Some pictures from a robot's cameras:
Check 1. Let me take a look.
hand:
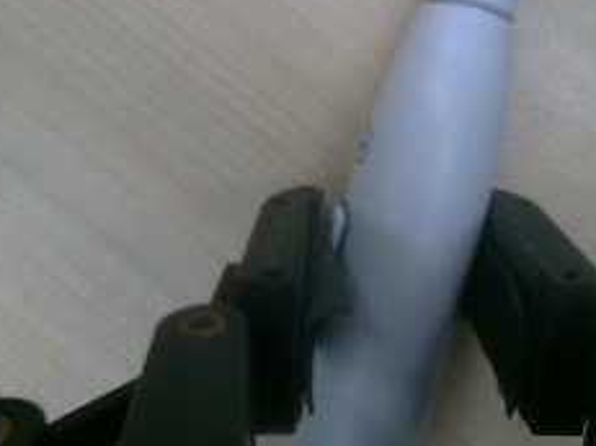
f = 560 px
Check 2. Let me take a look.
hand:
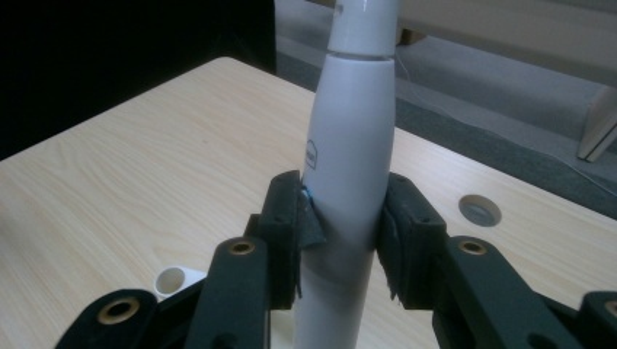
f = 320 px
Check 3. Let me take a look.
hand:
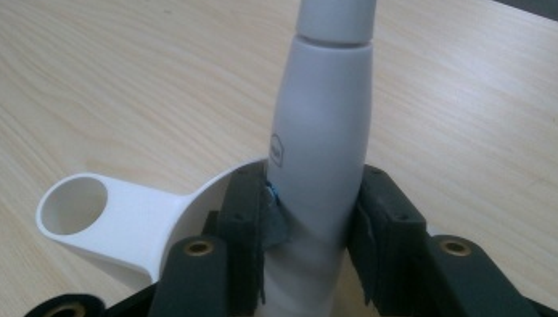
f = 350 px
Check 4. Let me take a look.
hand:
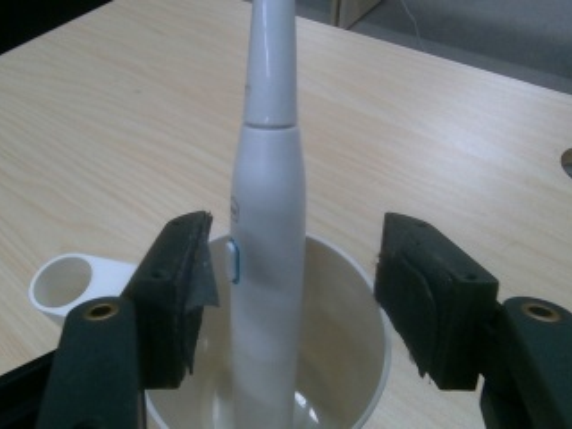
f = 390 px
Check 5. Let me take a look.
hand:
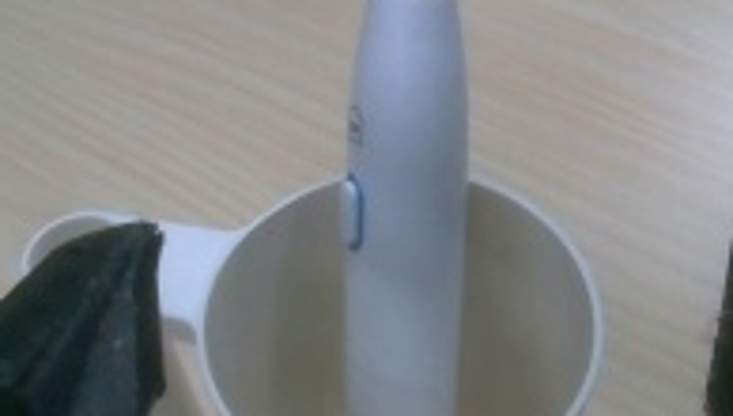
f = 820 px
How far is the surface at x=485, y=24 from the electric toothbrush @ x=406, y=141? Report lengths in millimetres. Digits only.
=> 238
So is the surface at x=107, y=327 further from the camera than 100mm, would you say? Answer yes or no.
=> no
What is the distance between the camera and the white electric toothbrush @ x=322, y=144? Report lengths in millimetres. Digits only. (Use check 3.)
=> 82
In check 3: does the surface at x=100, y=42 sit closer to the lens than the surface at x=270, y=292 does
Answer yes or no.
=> no
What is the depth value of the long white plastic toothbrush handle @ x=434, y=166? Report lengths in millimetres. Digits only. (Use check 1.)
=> 81
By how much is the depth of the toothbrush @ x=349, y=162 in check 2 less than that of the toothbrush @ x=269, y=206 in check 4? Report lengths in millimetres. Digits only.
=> 24
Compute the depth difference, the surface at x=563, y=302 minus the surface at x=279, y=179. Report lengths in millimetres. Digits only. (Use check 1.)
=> -48
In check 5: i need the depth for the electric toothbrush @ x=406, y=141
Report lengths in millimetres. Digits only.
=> 152
